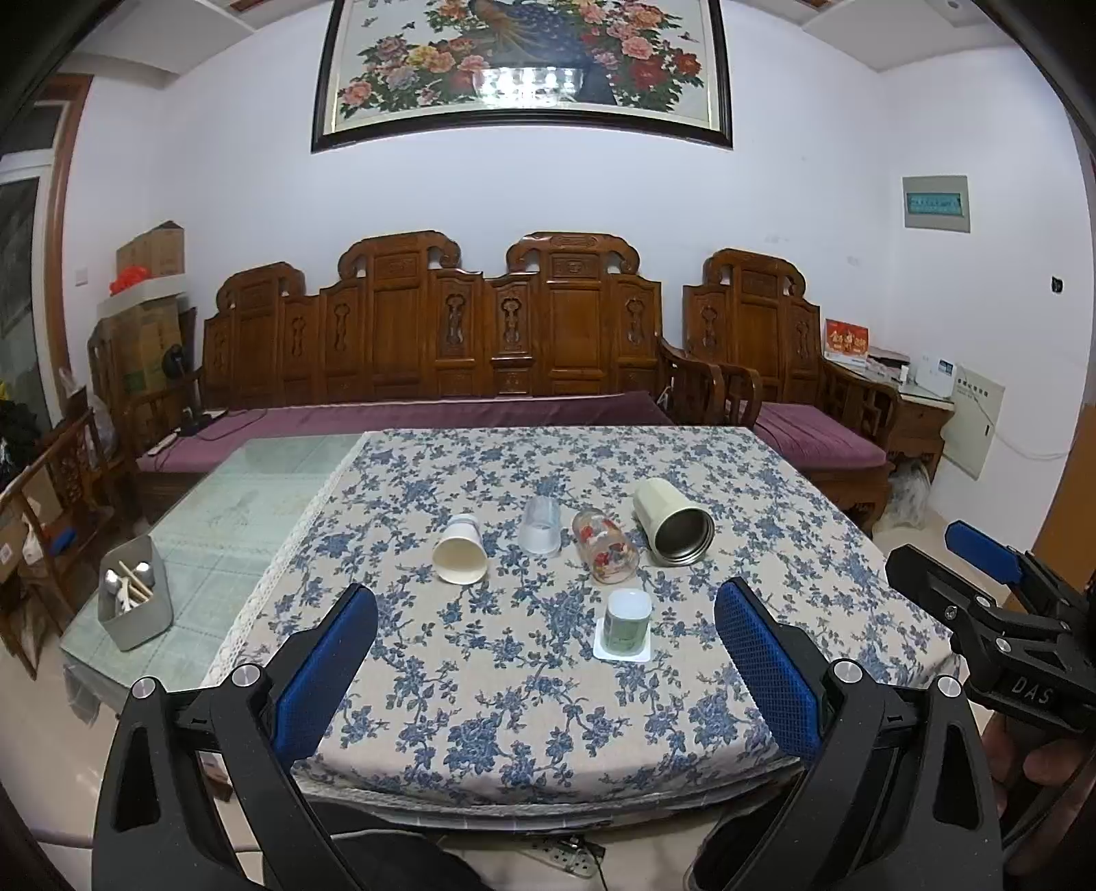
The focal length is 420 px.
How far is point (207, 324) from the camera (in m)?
1.453
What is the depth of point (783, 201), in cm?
141.1
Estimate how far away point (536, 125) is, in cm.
129.7
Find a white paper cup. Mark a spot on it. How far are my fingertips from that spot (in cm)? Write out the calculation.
Where the fingertips would meet: pixel (547, 575), depth ~ 13.1 cm
White paper cup: pixel (461, 550), depth ~ 50.8 cm
Forward = object depth - fingertip depth = 50.8 - 13.1 = 37.7 cm
Right of the fingertips ~ -10.7 cm
Down from the fingertips ~ 7.0 cm
Straight-line distance = sqrt(forward**2 + right**2 + down**2) = sqrt(37.7**2 + (-10.7)**2 + 7.0**2) = 39.8 cm
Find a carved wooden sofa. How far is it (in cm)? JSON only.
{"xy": [439, 343], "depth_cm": 156.8}
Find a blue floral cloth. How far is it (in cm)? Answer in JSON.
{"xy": [521, 713], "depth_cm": 35.5}
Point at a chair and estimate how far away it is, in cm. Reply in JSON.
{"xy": [768, 330], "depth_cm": 158.8}
